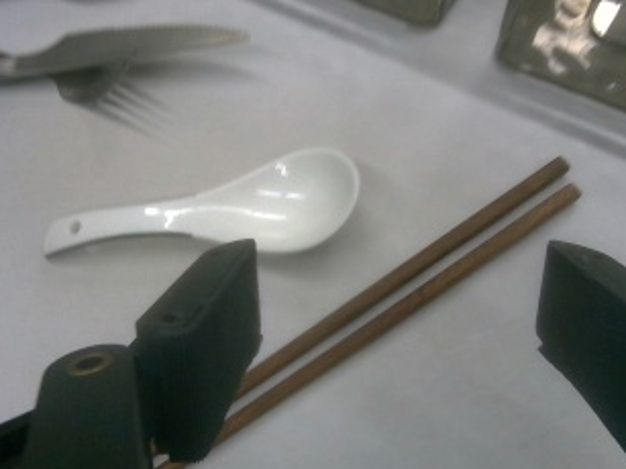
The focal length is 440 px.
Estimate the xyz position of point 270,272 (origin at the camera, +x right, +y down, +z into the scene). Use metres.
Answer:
(-0.016, 0.015, 0.179)

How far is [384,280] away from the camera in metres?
0.167

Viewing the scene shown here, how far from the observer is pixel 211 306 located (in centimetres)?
7.4

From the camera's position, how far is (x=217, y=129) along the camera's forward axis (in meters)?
0.212

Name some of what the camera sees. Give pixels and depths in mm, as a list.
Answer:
- brown chopsticks (427, 294): 161 mm

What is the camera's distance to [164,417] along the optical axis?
0.070 meters

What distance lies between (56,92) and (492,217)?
0.219 metres

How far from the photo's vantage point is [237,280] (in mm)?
86

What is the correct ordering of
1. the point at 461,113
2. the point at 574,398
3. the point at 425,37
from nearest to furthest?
the point at 574,398, the point at 461,113, the point at 425,37

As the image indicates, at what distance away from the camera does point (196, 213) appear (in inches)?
7.57

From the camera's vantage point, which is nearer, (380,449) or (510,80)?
(380,449)

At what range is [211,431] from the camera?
0.242ft

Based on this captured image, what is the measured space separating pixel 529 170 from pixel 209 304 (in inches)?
6.13

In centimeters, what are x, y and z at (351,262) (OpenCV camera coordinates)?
(1.6, 1.1, 17.5)

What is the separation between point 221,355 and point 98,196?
15.5 centimetres

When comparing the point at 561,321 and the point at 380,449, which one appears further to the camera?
the point at 380,449

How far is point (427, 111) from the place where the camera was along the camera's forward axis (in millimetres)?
198

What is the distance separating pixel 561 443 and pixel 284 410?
0.310ft
